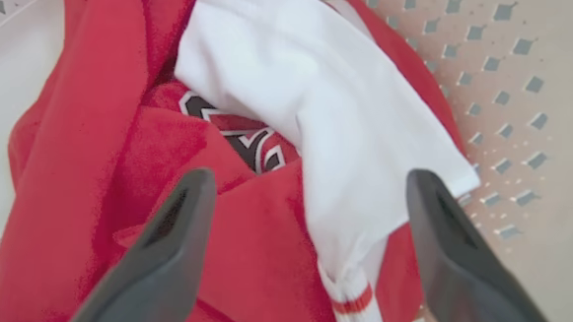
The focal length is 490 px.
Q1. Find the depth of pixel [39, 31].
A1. That's 19.2 centimetres.

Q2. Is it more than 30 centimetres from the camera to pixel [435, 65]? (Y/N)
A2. N

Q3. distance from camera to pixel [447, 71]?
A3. 18.4 centimetres, roughly.

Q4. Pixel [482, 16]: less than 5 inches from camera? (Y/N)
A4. N

